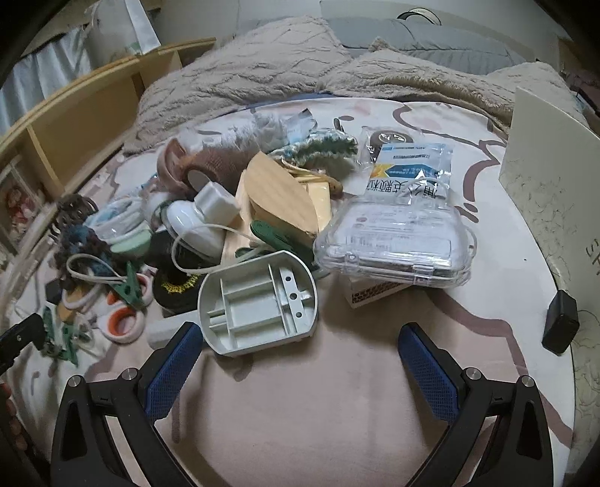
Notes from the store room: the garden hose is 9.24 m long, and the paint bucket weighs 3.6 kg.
how far away is the surface at column 430, row 419 from the camera in this shot
Use a full sentence. The surface at column 430, row 419 sits 7.7 centimeters from the camera.
I'd like the distance from the camera to the surface at column 262, row 171. Use a full sentence. The surface at column 262, row 171 has a depth from the camera of 15.2 centimeters.
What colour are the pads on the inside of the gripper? The pads are blue.
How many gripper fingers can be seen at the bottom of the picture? Two fingers.
Figure out the depth difference between the spot at pixel column 409, row 172 and the closer surface at column 457, row 258
Use a full sentence. Behind the surface at column 457, row 258, at a greater camera distance, sits the spot at pixel column 409, row 172, by 7.3 centimeters.
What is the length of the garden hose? The garden hose is 9.24 m long.
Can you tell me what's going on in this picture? A robot gripper is reaching over a bed where a jumbled pile of small items, including hair ties, clips, a clear plastic case and a pale divided tray, lies on a patterned sheet.
